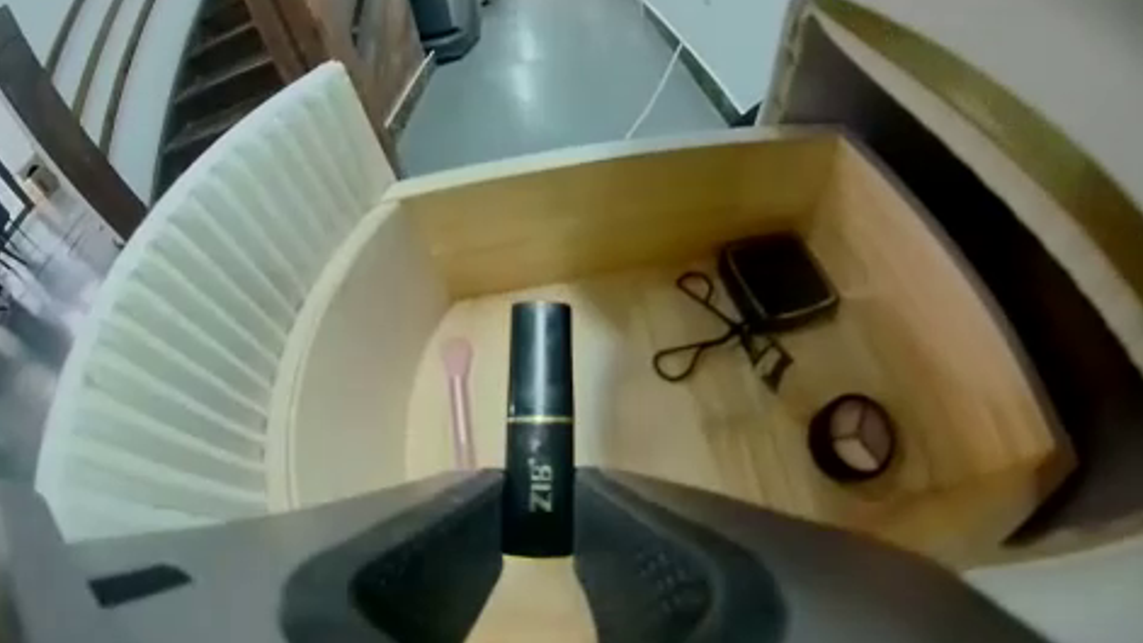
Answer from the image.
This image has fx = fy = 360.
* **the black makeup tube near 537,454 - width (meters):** 0.020
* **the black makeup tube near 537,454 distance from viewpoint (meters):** 0.104
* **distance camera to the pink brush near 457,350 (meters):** 0.243
